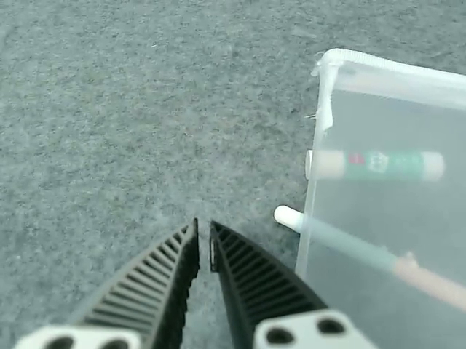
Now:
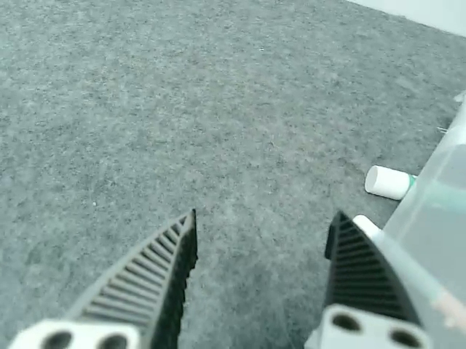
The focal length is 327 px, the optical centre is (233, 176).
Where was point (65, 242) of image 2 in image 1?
[0, 305]
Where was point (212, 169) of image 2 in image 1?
[132, 180]
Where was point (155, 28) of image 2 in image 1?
[42, 61]
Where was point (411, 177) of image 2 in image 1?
moved
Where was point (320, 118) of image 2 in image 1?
[227, 93]
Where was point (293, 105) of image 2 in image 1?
[198, 90]
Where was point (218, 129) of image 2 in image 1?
[128, 139]
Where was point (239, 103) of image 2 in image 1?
[143, 106]
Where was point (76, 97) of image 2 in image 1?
out of view
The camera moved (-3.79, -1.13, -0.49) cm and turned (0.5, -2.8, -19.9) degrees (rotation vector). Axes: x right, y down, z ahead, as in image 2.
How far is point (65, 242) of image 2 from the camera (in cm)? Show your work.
Match in image 1: (0, 305)
Lens distortion: small
Without the rotation = (0, 305) rotated by (-0.5, 2.8, 19.9) degrees = (-6, 222)
Disparity in x = -6 - 65 = -71 px
Pixels from centre = -6 - 233 = -239 px
Depth = (focal length · move right - pixels from centre · move ahead) / disparity = (327 · (-3.79) - (-239) · (-0.49)) / (-71) = (-1239.33 - 117.11) / (-71) = -1356.44 / (-71) = 19.1 cm
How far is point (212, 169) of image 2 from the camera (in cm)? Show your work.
Match in image 1: (132, 180)
Lens distortion: small
Without the rotation = (132, 180) rotated by (-0.5, 2.8, 19.9) degrees = (153, 151)
Disparity in x = 153 - 212 = -59 px
Pixels from centre = 153 - 233 = -80 px
Depth = (focal length · move right - pixels from centre · move ahead) / disparity = (327 · (-3.79) - (-80) · (-0.49)) / (-59) = (-1239.33 - 39.2) / (-59) = -1278.53 / (-59) = 21.7 cm
